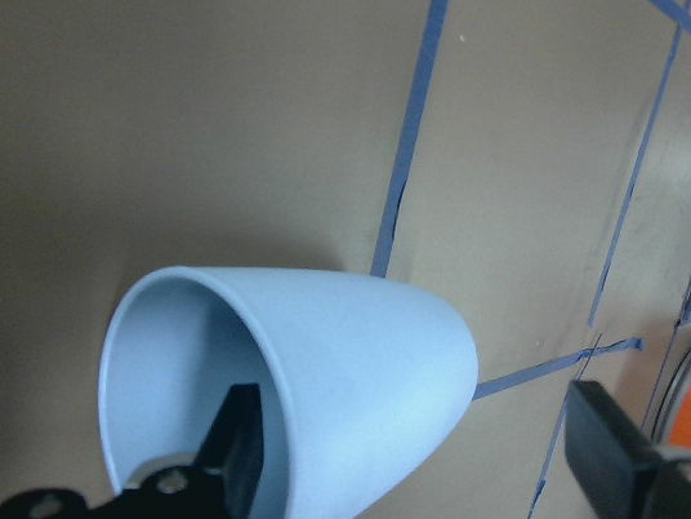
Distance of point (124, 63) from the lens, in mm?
Point (124, 63) sits about 157 mm away.

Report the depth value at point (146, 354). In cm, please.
Estimated at 18.1 cm.

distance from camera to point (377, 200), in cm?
23.7 cm.

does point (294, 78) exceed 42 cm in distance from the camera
No.

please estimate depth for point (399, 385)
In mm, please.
Maybe 165 mm.

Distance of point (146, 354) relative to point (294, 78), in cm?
9.7 cm or so.

